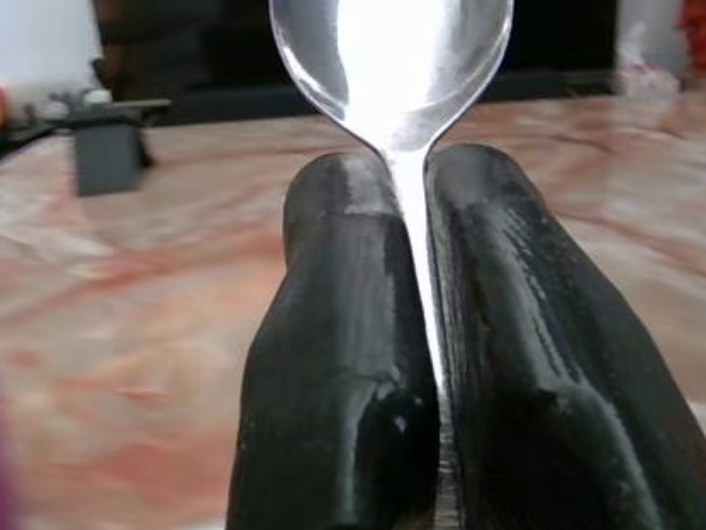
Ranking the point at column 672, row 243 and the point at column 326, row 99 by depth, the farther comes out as the point at column 672, row 243.
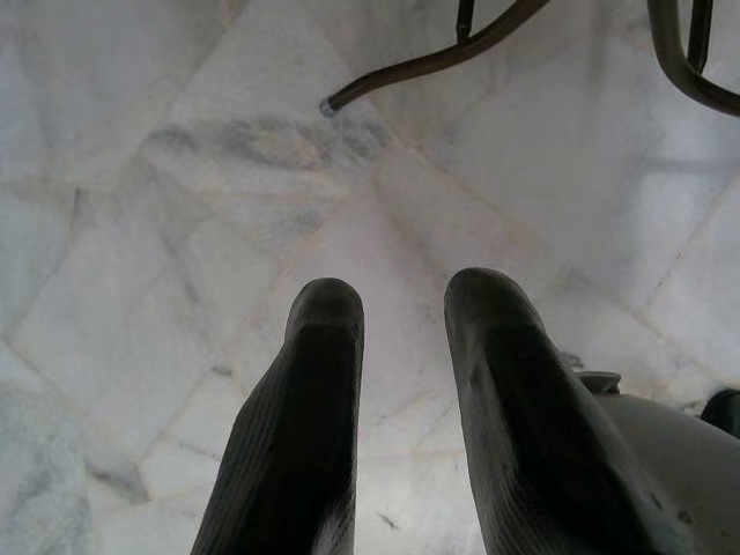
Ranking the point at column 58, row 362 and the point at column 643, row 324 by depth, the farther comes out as the point at column 58, row 362.
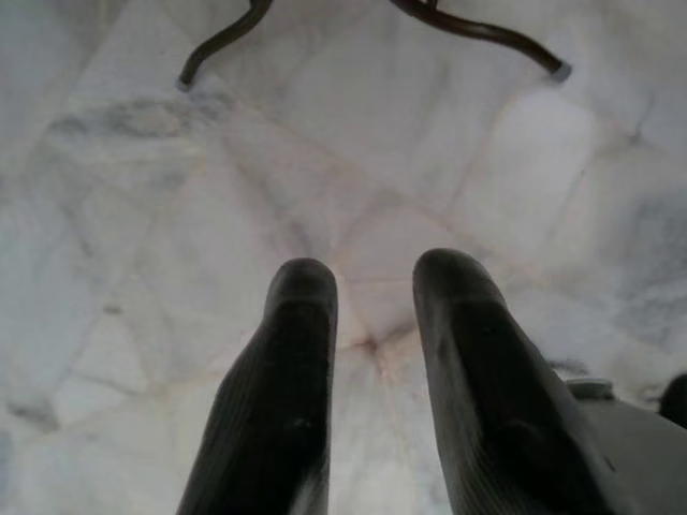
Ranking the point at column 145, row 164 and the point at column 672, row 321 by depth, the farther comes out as the point at column 145, row 164.
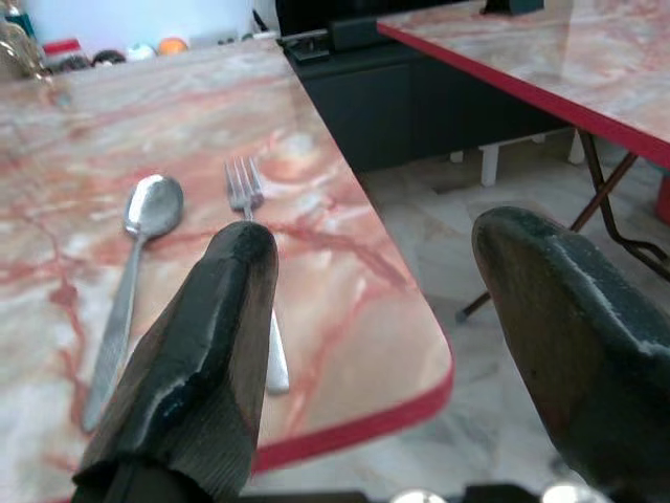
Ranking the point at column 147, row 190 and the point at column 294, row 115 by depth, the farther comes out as the point at column 294, row 115.
